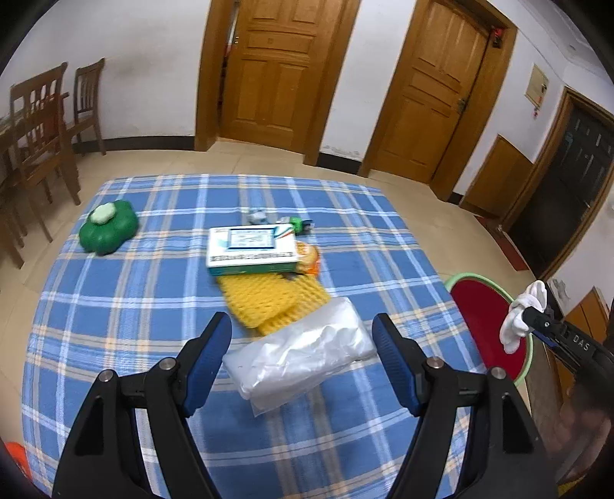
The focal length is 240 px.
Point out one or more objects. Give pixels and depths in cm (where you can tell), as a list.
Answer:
- basin [476,307]
- blue checked tablecloth [127,307]: 19.0 cm
- green flower-shaped box [109,228]: 22.1 cm
- orange snack wrapper [309,257]: 26.3 cm
- towel [512,329]
- clear plastic bag [303,355]

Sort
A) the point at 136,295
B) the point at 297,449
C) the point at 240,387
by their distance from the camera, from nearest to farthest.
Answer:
the point at 240,387 → the point at 297,449 → the point at 136,295

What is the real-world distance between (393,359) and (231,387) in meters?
0.15

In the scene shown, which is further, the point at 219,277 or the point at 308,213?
the point at 308,213

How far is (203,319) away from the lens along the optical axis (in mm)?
206

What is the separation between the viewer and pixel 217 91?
1.47m

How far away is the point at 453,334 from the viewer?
0.809ft

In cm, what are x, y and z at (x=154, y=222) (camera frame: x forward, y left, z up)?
(27.9, 20.8, 4.3)

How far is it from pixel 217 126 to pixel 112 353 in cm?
209.9

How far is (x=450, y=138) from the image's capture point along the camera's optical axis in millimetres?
1763

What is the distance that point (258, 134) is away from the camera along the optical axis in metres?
1.82

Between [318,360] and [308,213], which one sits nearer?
[318,360]

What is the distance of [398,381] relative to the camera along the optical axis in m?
0.07

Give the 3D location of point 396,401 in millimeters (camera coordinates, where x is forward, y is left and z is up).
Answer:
(181, -88, -142)

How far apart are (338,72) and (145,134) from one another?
5.250 ft

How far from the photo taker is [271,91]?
155.3 centimetres

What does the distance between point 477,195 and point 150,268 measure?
2.64 meters

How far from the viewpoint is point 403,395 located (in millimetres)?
68
